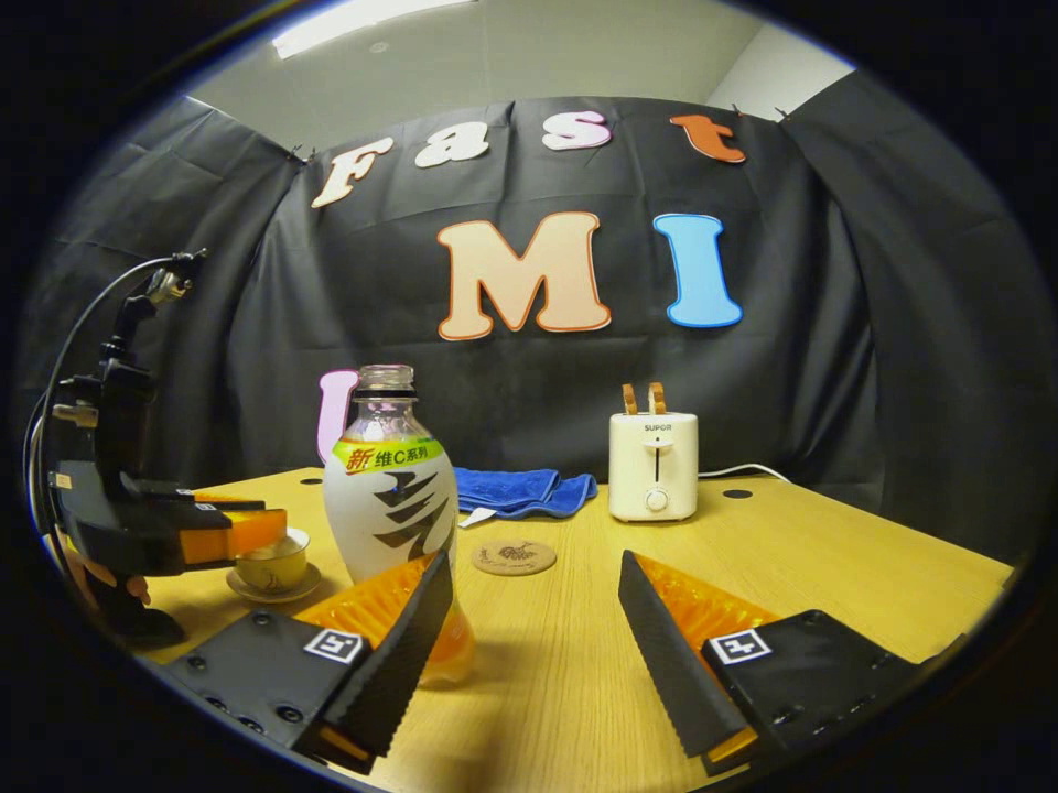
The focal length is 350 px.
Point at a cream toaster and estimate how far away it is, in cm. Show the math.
Pixel: (651, 466)
Edges: (608, 452), (698, 452)
Size in pixels = 698 − 608 = 90 px
Actual size ≈ 12.2 cm
Depth = focal length × actual size ÷ size in pixels = 350 × 12.2 ÷ 90 = 47.4 cm
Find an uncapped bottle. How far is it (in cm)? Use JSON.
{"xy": [389, 496], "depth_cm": 14.0}
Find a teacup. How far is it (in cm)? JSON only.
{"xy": [272, 564], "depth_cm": 18.5}
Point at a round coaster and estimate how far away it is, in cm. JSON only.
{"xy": [514, 557], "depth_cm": 35.6}
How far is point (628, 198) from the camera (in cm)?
66.5
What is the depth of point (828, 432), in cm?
58.1
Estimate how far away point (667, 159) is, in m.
0.640
